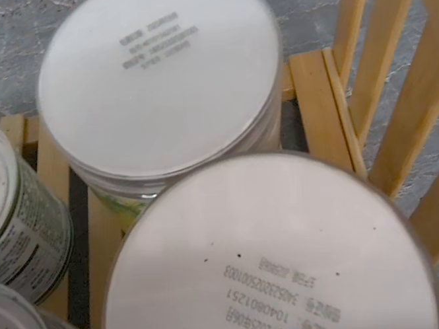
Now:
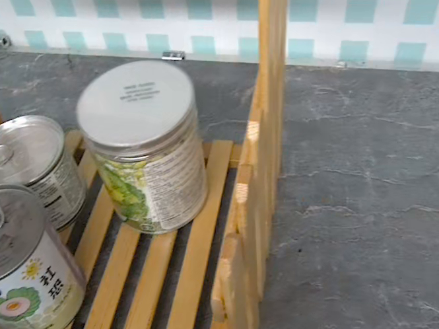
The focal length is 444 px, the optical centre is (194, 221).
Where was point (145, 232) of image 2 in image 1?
hidden
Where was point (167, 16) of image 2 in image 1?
out of view
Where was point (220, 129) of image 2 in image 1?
hidden
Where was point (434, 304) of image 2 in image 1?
out of view
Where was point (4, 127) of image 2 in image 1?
out of view
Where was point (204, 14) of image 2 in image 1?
out of view
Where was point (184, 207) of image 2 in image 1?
hidden
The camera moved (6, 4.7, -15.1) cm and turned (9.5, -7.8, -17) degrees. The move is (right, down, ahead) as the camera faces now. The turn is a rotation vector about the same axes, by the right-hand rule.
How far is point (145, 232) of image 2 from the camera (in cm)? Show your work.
In image 1: hidden, so can't triangulate
Depth by eye ≈ 37.7 cm
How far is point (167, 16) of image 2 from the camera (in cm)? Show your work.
In image 1: out of view, so can't triangulate
Depth by eye ≈ 55.1 cm
